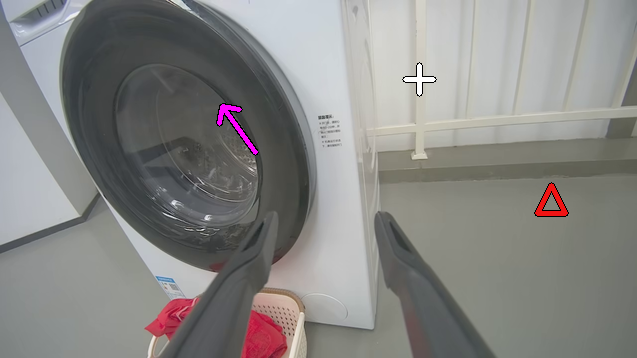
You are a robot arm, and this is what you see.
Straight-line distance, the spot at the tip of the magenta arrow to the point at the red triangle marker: 105.3 centimetres.
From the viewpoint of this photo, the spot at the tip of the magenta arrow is 37.0 centimetres away.
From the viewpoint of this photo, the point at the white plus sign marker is 90.6 centimetres away.
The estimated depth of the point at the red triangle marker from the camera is 80.3 centimetres.
